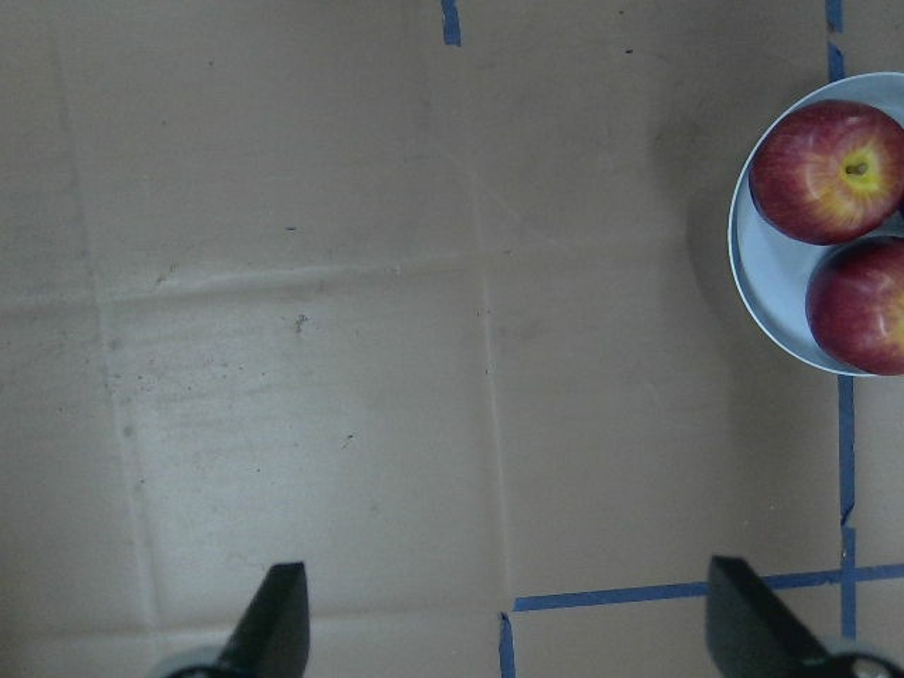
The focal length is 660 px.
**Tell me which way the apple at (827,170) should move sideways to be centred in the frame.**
Left

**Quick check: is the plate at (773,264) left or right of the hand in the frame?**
Right

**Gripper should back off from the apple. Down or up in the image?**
Down

